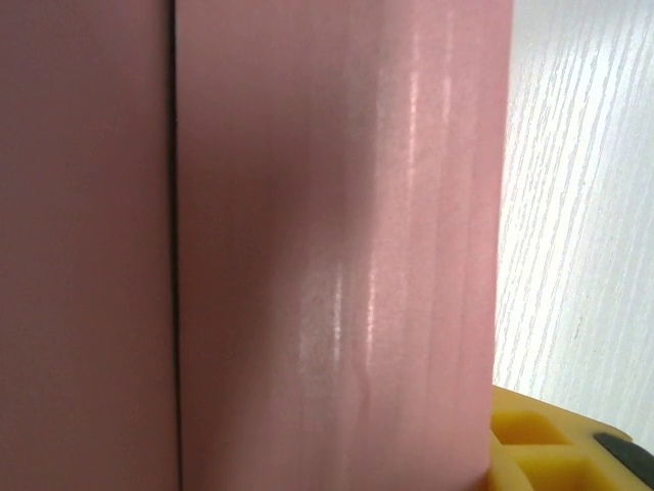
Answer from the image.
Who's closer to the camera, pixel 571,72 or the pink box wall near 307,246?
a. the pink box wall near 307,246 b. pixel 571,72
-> a.
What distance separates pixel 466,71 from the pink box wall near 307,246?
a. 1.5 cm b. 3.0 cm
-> b.
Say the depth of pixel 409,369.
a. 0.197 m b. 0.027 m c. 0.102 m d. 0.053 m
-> d.
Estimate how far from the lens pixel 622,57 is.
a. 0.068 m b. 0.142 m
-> b.
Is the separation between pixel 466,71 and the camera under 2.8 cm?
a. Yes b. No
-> b.
